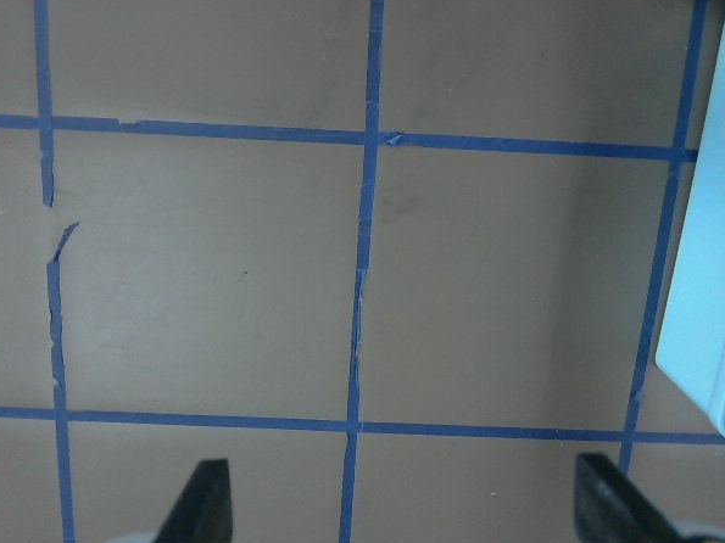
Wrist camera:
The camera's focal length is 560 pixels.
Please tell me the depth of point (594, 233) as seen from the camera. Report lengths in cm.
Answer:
45.1 cm.
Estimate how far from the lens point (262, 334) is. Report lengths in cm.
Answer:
46.6 cm.
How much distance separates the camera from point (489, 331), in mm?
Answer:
469 mm.
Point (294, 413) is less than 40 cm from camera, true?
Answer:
No.
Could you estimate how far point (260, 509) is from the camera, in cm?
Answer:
50.5 cm.
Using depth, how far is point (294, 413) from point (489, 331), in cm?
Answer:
17.9 cm.
